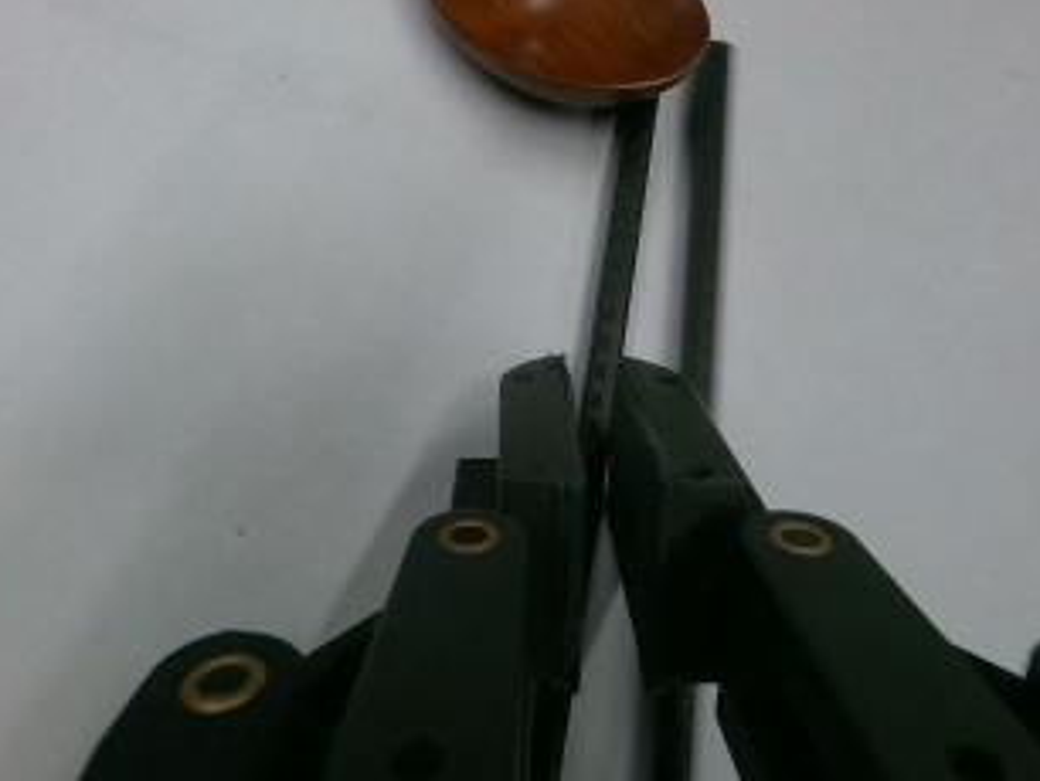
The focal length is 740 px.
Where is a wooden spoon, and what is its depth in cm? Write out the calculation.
Pixel: (586, 32)
Endpoints: (453, 37), (708, 37)
Size in pixels = 708 − 453 = 255 px
Physical size ≈ 4.6 cm
Depth = focal length × physical size ÷ size in pixels = 740 × 4.6 ÷ 255 = 13.3 cm
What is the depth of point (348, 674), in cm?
6.2
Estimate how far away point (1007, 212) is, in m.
0.14
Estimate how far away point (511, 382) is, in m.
0.10
